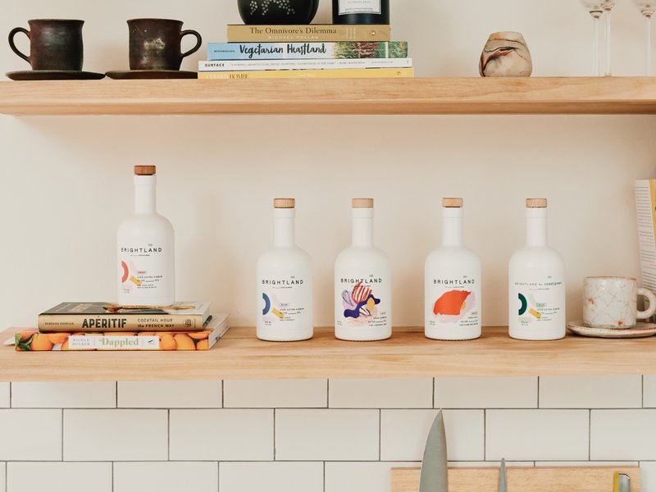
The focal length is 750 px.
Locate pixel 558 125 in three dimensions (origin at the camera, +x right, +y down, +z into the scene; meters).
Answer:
(0.43, -0.23, 1.40)

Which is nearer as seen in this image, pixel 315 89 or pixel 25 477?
pixel 315 89

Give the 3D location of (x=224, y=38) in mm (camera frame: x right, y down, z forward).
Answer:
(-192, -385, 1385)

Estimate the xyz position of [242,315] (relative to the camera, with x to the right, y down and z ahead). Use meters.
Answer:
(-0.16, 0.13, 1.41)

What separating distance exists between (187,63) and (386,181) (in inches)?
16.8

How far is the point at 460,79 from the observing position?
1144 mm

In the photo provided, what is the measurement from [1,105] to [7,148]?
0.24 metres

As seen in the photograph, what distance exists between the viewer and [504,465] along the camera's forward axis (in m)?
1.38

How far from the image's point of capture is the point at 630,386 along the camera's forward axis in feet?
4.63

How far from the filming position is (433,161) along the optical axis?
4.58 ft

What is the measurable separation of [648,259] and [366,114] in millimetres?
569

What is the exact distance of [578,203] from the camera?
1402 millimetres

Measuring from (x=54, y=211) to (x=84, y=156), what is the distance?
0.12m

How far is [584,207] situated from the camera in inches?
55.2

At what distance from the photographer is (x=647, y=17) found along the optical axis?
49.8 inches

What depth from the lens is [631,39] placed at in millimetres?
1392

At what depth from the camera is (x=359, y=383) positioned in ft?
4.63

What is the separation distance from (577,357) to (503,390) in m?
0.29

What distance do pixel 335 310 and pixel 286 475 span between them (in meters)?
0.37

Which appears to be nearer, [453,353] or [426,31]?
[453,353]

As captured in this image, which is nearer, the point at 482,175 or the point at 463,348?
the point at 463,348
